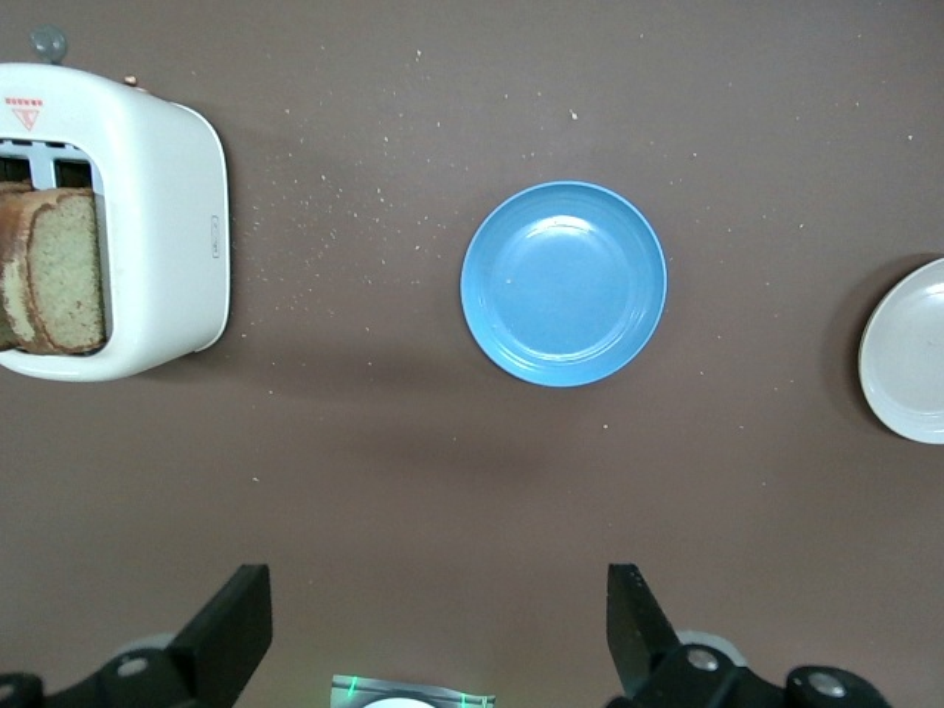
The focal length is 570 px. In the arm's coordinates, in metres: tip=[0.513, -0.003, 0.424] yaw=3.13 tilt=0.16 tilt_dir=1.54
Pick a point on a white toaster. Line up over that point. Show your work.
White toaster: pixel (74, 126)
Spot straight below the gripper: (467, 323)
Gap right in the picture ~ -0.260 m
Gap up in the picture ~ 0.167 m
Picture right, in the arm's axes = (cos(yaw), sin(yaw)) = (cos(3.13), sin(3.13)) = (-1.000, 0.012)
Picture up, in the arm's axes = (-sin(yaw), cos(yaw)) = (-0.012, -1.000)
Move = gap right * picture right + gap up * picture up = -0.260 * (-1.000, 0.012) + 0.167 * (-0.012, -1.000) = (0.258, -0.170) m
New position = tip + move = (0.513, -0.003) + (0.258, -0.170) = (0.771, -0.173) m
Distance to move = sqrt(0.258**2 + (-0.170)**2) = 0.309 m
Lined up already (within 0.02 m)? 0.309 >= 0.02, so no
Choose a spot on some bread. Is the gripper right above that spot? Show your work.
Bread: pixel (50, 276)
Spot straight below the gripper: (467, 323)
Gap right in the picture ~ -0.260 m
Gap up in the picture ~ 0.070 m
Picture right, in the arm's axes = (cos(yaw), sin(yaw)) = (cos(3.13), sin(3.13)) = (-1.000, 0.012)
Picture up, in the arm's axes = (-sin(yaw), cos(yaw)) = (-0.012, -1.000)
Move = gap right * picture right + gap up * picture up = -0.260 * (-1.000, 0.012) + 0.070 * (-0.012, -1.000) = (0.259, -0.073) m
New position = tip + move = (0.513, -0.003) + (0.259, -0.073) = (0.772, -0.076) m
Distance to move = sqrt(0.259**2 + (-0.073)**2) = 0.269 m
Lined up (within 0.02 m)? 0.269 >= 0.02, so no
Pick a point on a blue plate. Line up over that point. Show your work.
Blue plate: pixel (565, 261)
Spot straight below the gripper: (467, 323)
Gap right in the picture ~ 0.097 m
Gap up in the picture ~ 0.055 m
Picture right, in the arm's axes = (cos(yaw), sin(yaw)) = (cos(3.13), sin(3.13)) = (-1.000, 0.012)
Picture up, in the arm's axes = (-sin(yaw), cos(yaw)) = (-0.012, -1.000)
Move = gap right * picture right + gap up * picture up = 0.097 * (-1.000, 0.012) + 0.055 * (-0.012, -1.000) = (-0.098, -0.054) m
New position = tip + move = (0.513, -0.003) + (-0.098, -0.054) = (0.415, -0.057) m
Distance to move = sqrt((-0.098)**2 + (-0.054)**2) = 0.112 m
Lined up already (within 0.02 m)? 0.112 >= 0.02, so no
